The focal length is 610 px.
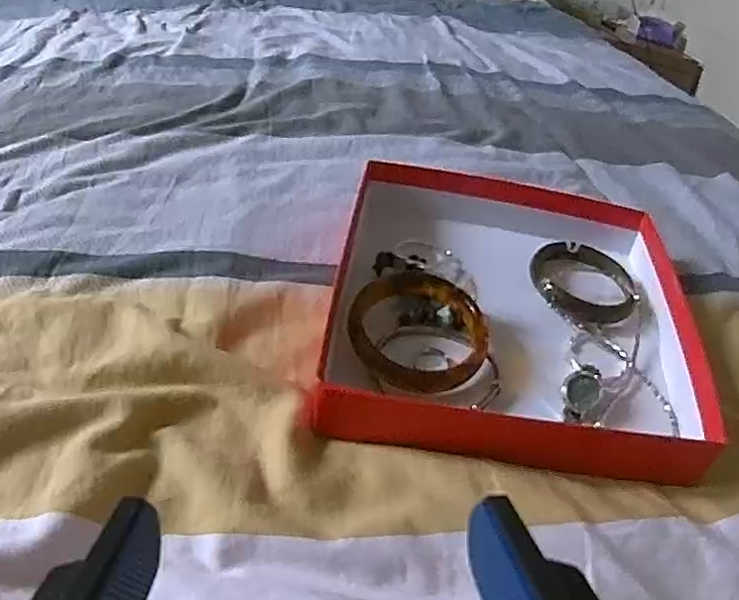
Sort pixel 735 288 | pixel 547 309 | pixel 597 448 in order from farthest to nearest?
1. pixel 735 288
2. pixel 547 309
3. pixel 597 448

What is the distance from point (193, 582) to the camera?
204mm

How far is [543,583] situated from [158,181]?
1.388 feet

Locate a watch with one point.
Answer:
(584, 394)

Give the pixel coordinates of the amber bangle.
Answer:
(419, 334)

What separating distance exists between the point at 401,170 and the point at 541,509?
249mm

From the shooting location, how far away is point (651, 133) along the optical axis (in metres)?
0.648

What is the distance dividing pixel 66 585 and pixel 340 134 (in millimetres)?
493

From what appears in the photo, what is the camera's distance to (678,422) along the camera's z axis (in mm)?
310

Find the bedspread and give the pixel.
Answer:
[27,374]

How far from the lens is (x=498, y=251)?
0.410 metres

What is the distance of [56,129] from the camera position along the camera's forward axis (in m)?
0.500

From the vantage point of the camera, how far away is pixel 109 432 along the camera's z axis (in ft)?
0.807

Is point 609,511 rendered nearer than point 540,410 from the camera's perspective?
Yes

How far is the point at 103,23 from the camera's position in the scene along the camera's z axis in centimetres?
84.1

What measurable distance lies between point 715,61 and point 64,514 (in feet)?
6.664

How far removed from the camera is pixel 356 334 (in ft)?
1.037

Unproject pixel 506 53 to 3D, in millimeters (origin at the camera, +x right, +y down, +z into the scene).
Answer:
(214, -379, 867)

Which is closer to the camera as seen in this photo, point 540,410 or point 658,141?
point 540,410

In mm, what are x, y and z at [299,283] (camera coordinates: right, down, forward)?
(-42, -10, 359)
